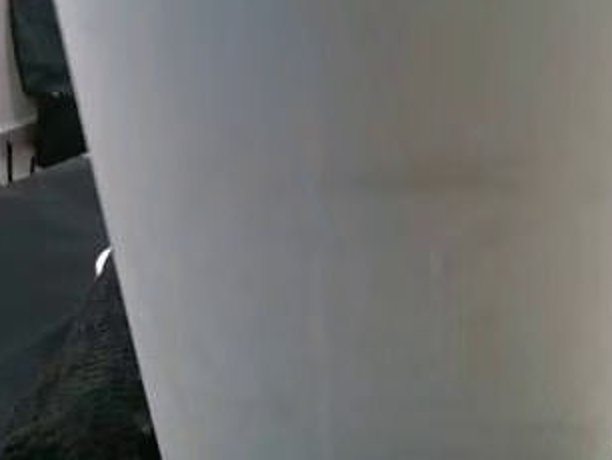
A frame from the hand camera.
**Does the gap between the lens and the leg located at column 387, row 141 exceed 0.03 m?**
Yes.

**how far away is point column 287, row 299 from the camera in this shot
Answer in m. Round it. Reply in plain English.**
The camera is separated from point column 287, row 299 by 0.06 m.

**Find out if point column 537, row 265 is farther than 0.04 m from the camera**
Yes.

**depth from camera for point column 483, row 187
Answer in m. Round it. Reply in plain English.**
The distance from the camera to point column 483, row 187 is 0.05 m.

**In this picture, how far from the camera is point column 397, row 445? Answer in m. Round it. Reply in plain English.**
Looking through the camera, point column 397, row 445 is about 0.06 m away.

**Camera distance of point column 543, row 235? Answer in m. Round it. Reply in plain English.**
The depth of point column 543, row 235 is 0.05 m.

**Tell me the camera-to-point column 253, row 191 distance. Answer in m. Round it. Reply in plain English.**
The distance between the lens and point column 253, row 191 is 0.05 m.

